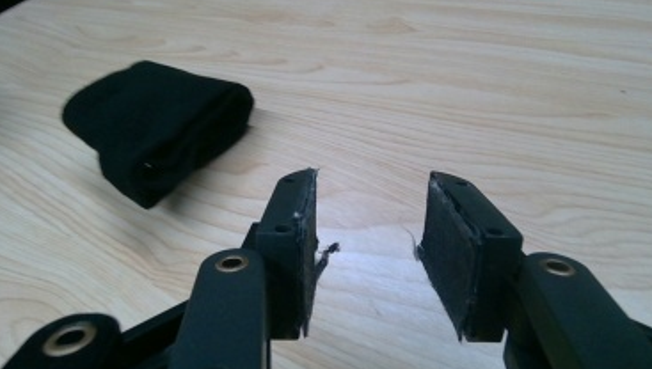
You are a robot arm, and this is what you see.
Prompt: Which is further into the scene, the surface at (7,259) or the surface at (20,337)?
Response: surface at (7,259)

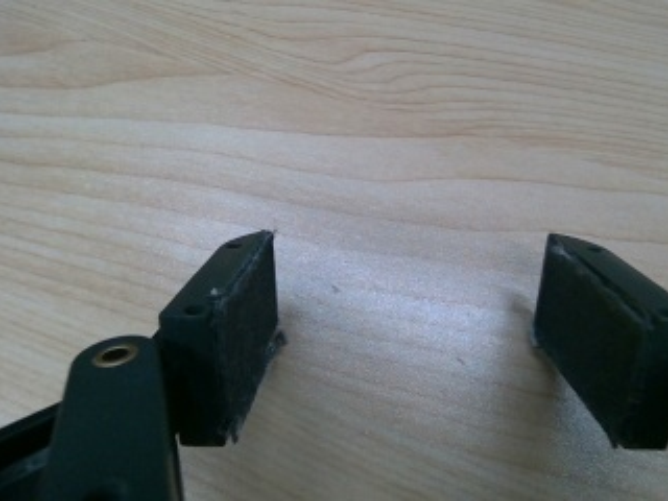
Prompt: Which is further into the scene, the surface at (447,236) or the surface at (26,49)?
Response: surface at (26,49)

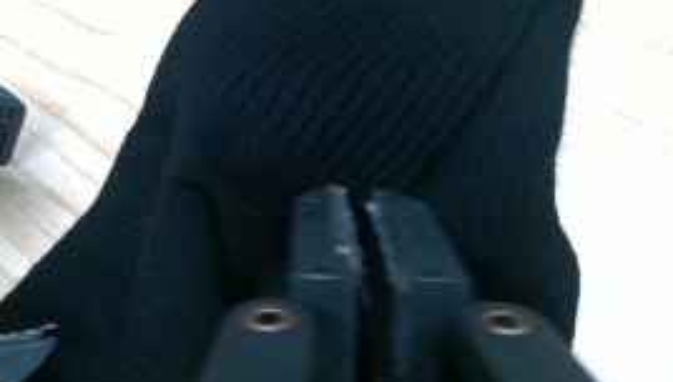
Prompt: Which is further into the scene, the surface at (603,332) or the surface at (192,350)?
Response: surface at (603,332)

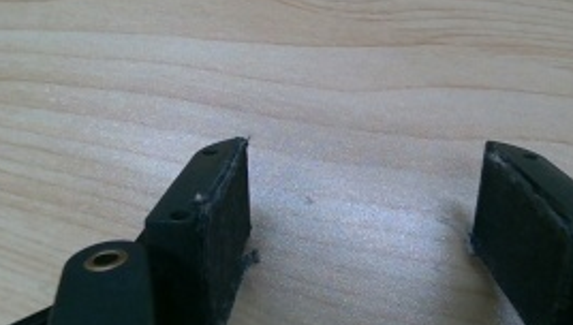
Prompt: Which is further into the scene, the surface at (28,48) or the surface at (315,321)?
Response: surface at (28,48)

